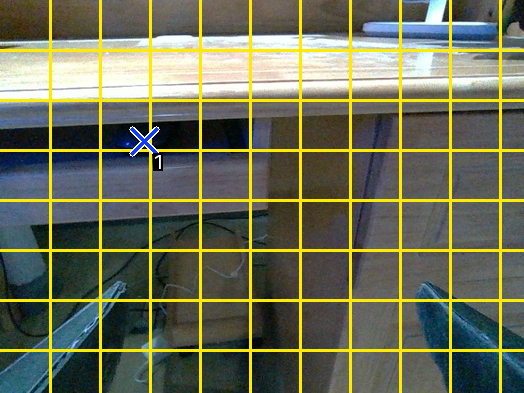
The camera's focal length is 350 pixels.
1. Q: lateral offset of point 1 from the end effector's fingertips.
About 0.090 m to the left.
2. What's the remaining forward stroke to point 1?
0.211 m more.
